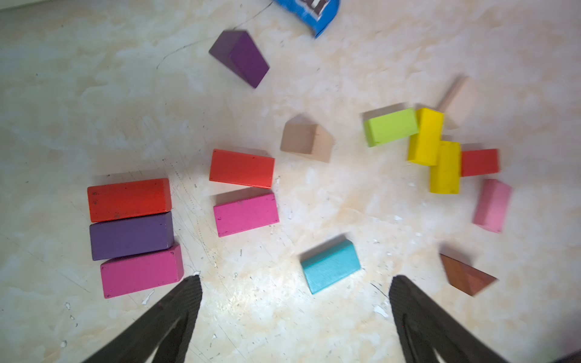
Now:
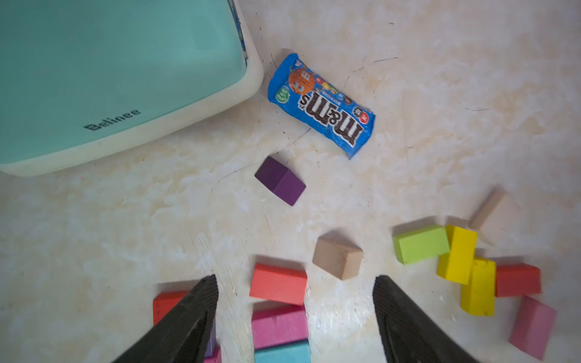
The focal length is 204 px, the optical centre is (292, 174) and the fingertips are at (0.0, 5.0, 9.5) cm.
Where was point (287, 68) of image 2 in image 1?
out of view
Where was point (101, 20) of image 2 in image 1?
out of view
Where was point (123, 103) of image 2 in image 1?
out of view
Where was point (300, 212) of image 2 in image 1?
[264, 95]
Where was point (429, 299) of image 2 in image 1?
[400, 185]
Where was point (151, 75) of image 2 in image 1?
out of view
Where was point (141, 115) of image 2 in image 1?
out of view
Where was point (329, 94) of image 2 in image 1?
out of view
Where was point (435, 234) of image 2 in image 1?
[405, 114]
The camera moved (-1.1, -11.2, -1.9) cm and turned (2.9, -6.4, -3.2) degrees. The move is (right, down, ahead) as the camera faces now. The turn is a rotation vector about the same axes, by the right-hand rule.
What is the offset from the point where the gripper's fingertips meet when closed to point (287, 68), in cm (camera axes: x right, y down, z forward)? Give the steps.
In image 1: out of view, so can't triangulate
Depth ≈ 23.9 cm
Right of the camera ≈ -0.6 cm
Down from the camera ≈ -11.7 cm
Offset = (right, down, depth) - fingertips = (-0.6, -11.7, 23.9) - (0.0, 5.0, 9.5) = (-0.6, -16.7, 14.4) cm
Is that point where the fingertips would close? no
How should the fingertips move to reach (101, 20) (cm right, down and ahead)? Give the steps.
In image 1: out of view, so can't triangulate
Depth ≈ 10.9 cm
Right of the camera ≈ -10.3 cm
Down from the camera ≈ -7.7 cm
Offset = (right, down, depth) - fingertips = (-10.3, -7.7, 10.9) - (0.0, 5.0, 9.5) = (-10.3, -12.7, 1.4) cm
Is that point where the fingertips would close? no
